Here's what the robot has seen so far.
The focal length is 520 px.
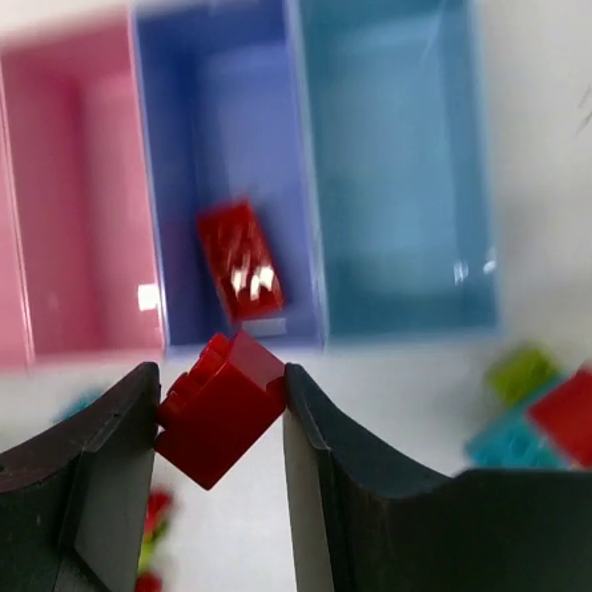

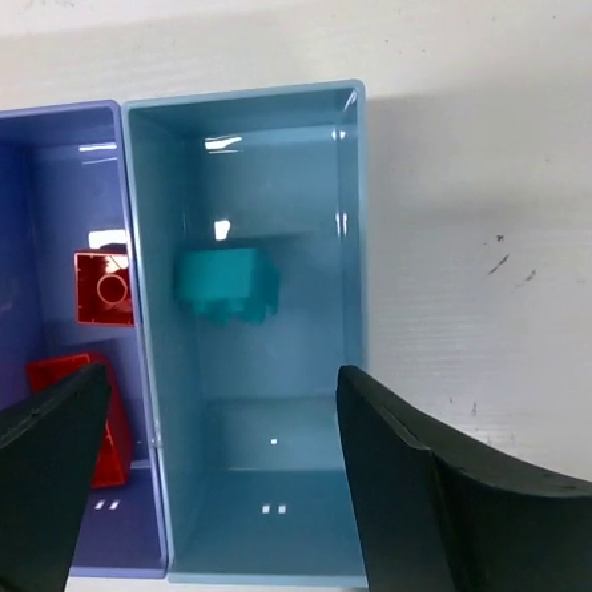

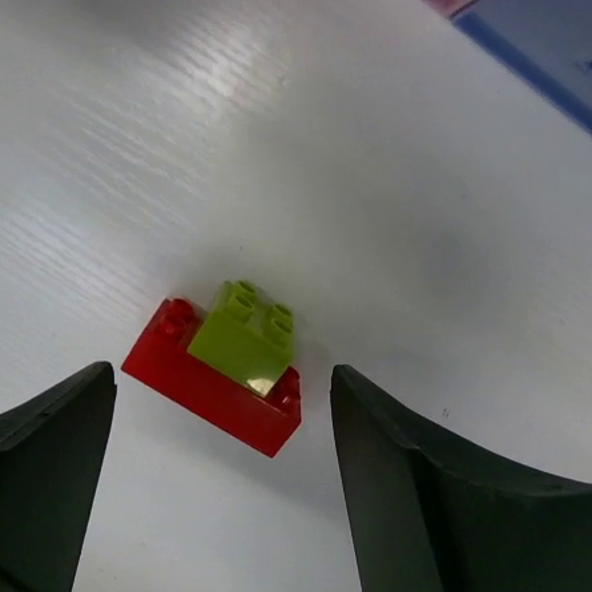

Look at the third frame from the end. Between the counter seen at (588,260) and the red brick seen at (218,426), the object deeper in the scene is the counter.
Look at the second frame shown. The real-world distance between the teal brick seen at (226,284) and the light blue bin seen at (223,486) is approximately 10.2cm.
